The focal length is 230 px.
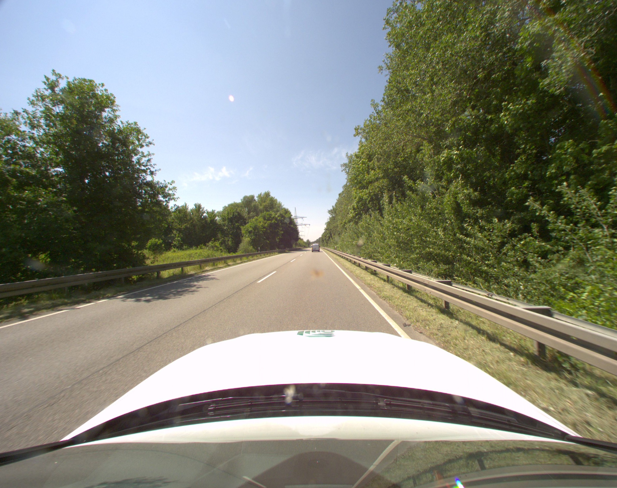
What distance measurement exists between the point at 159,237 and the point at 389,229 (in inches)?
490

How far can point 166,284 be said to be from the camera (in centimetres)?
965

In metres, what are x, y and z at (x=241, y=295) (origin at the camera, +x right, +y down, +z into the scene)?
(-2.22, 1.62, 7.19)

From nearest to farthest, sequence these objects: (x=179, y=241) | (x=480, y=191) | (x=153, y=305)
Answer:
(x=153, y=305)
(x=480, y=191)
(x=179, y=241)

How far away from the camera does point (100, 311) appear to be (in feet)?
18.3

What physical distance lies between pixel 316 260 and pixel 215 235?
42.0m

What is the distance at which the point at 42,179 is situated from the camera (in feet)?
28.9

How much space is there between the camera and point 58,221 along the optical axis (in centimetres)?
809

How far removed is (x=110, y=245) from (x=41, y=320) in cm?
547

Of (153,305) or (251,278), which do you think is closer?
(153,305)

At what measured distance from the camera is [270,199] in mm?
64390

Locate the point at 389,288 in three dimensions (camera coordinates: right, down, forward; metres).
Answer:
(2.39, 1.43, 7.23)

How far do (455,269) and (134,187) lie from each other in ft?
49.3

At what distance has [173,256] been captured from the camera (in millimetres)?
46259

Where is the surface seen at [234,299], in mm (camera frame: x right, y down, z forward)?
(-2196, 1592, 6502)

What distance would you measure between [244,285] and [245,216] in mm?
53299

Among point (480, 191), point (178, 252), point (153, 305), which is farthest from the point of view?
point (178, 252)

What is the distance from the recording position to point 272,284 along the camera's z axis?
29.4ft

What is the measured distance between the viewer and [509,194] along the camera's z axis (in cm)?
868

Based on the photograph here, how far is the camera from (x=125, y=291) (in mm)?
8159

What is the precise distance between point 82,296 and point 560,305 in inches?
482

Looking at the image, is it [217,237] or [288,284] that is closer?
[288,284]

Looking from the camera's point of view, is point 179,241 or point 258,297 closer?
point 258,297
